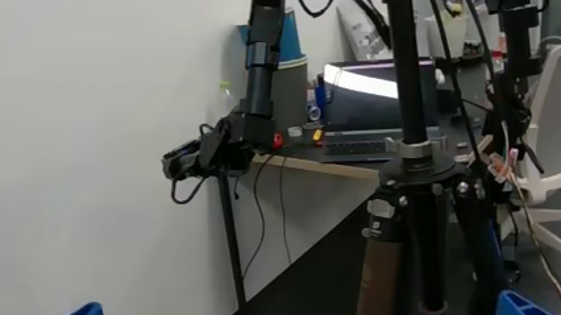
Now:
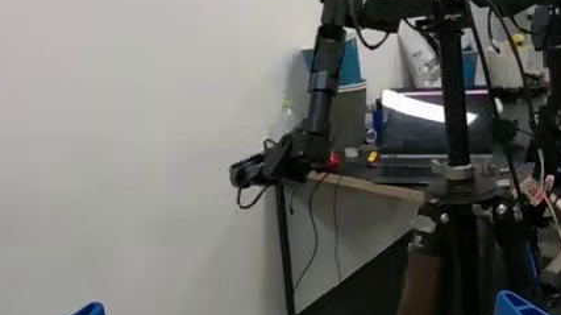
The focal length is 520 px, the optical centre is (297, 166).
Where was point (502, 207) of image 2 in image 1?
[463, 185]
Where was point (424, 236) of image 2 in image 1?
[382, 222]
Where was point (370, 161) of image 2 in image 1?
[315, 140]
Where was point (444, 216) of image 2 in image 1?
[403, 199]
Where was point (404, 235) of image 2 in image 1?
[352, 212]
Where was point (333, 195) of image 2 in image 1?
[279, 178]
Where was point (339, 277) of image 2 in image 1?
[288, 259]
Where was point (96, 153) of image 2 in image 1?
[13, 148]
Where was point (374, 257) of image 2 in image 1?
[323, 237]
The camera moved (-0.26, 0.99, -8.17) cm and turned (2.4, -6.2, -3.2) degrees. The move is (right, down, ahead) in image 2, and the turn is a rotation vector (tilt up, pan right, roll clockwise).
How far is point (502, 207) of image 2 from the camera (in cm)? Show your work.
In image 1: (463, 185)
Lens distortion: small
Without the rotation = (463, 185) rotated by (-2.4, 6.2, 3.2) degrees = (526, 219)
Parallax in x = 526 − 502 = 24 px
Pixels from centre = 526 − 297 = 229 px
Depth = (focal length × move right − pixels from centre × move ahead) ÷ parallax = (520 × (-0.26) − 229 × (-8.17)) ÷ 24 = (-135.2 − (-1870.93)) ÷ 24 = 1735.73 ÷ 24 = 72.3 cm
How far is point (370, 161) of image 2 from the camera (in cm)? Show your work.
In image 1: (315, 140)
Lens distortion: small
Without the rotation = (315, 140) rotated by (-2.4, 6.2, 3.2) degrees = (373, 164)
Parallax in x = 373 − 370 = 3 px, too small to triangulate
Estimated depth ≈ 170.6 cm
